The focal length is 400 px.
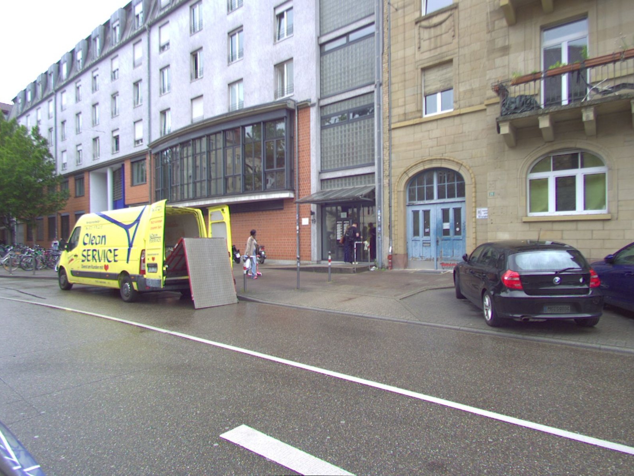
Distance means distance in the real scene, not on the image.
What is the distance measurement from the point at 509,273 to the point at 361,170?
10646 millimetres

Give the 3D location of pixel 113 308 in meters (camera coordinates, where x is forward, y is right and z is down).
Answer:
(10.50, -5.42, 1.83)

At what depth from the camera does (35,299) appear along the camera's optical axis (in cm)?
1090

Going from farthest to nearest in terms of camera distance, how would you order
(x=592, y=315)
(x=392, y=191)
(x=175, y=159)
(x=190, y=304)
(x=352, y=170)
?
(x=175, y=159) → (x=352, y=170) → (x=392, y=191) → (x=190, y=304) → (x=592, y=315)

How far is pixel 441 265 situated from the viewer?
14.4 meters

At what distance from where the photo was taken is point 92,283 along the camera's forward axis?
11.3 m

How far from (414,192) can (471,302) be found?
320 inches

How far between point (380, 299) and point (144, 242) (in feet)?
19.5

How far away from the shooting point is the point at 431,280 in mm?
12194

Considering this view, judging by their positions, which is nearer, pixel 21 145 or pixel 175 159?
pixel 175 159

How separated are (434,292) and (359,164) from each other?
7823mm

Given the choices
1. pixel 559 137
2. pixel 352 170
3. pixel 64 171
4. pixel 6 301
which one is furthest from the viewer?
pixel 64 171

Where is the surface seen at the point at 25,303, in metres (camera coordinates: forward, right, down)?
(10.19, -7.56, 1.64)

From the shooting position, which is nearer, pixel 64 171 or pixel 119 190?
pixel 119 190

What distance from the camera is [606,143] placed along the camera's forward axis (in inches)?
423

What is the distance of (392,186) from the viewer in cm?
1525

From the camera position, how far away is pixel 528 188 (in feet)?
39.8

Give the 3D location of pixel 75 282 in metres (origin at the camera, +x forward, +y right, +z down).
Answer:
(12.18, -7.48, 1.35)

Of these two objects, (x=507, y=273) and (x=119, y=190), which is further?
(x=119, y=190)

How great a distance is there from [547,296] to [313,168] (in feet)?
42.3

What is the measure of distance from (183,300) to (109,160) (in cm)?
2514

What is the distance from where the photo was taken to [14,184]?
98.3 feet

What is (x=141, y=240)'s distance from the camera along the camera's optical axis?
9.67m
